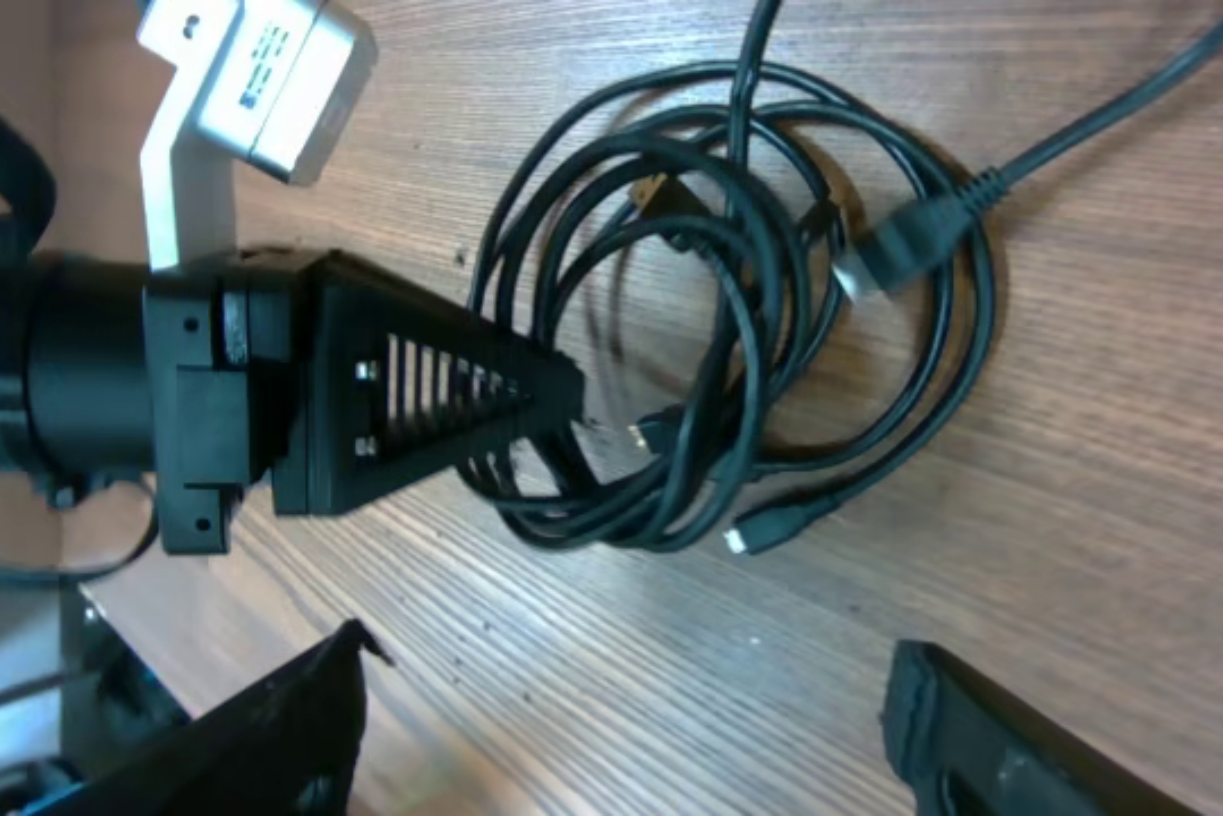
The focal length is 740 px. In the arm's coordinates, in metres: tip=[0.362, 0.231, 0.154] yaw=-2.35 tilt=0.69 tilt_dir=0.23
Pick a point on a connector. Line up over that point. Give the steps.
Connector: at (902, 250)
Where the gripper would land: (938, 483)
Offset right in the picture ≈ -0.009 m
Offset up in the picture ≈ 0.070 m
Picture right, in the arm's axes = (cos(yaw), sin(yaw)) = (cos(-2.35), sin(-2.35)) = (-0.703, -0.711)
Picture up, in the arm's axes = (-sin(yaw), cos(yaw)) = (0.711, -0.703)
Move = offset right * picture right + offset up * picture up = -0.009 * (-0.703, -0.711) + 0.070 * (0.711, -0.703) = (0.056, -0.043) m
Goal = tip + move = (0.362, 0.231) + (0.056, -0.043) = (0.418, 0.188) m
Distance to move = sqrt(0.056^2 + (-0.043)^2) = 0.071 m
Lined up before the move (within 0.02 m)? 0.071 >= 0.02, so no
